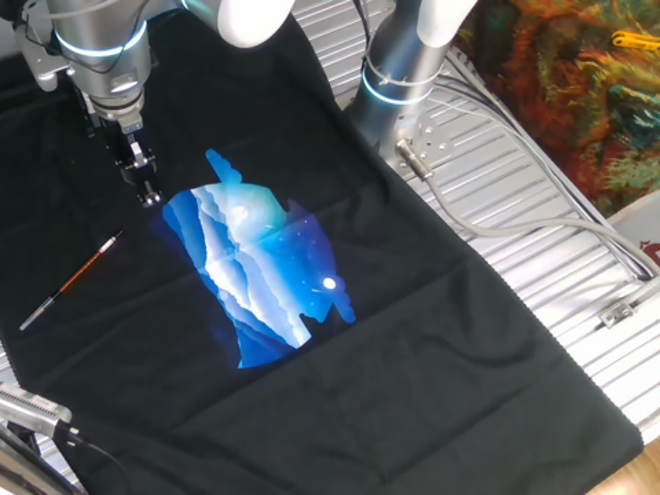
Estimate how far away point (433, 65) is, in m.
1.019
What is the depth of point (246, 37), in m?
0.645
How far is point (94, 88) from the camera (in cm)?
73.2
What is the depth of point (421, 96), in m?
1.084
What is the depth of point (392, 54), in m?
1.005
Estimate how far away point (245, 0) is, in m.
0.609
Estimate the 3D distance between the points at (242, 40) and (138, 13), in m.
0.120
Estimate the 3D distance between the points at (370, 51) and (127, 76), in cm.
50.0
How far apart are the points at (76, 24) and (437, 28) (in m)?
0.549
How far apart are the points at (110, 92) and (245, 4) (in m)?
0.207
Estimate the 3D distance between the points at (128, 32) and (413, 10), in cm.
45.7
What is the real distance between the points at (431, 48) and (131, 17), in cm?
51.9
